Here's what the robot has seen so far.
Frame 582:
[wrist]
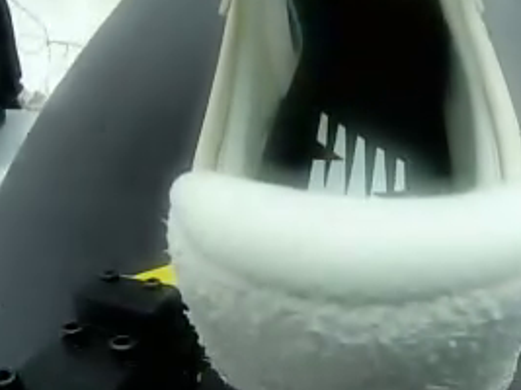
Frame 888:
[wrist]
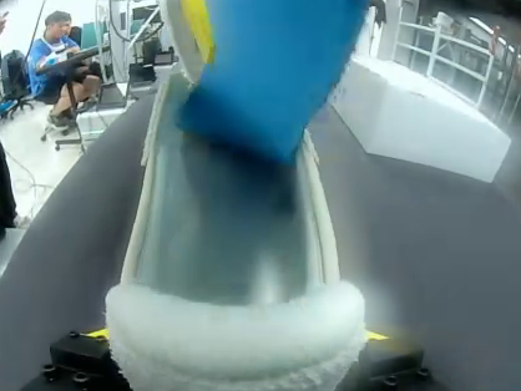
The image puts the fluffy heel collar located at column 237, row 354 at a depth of 1.8 inches.
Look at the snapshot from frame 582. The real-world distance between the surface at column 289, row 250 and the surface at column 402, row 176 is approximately 3.3 inches.
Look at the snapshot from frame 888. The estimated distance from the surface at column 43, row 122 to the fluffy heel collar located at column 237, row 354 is 137.0 inches.
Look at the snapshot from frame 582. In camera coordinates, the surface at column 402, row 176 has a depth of 4.9 inches.
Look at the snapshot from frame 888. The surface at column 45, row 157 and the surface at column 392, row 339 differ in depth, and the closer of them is the surface at column 392, row 339.
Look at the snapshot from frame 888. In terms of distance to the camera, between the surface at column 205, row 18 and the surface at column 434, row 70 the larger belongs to the surface at column 434, row 70.
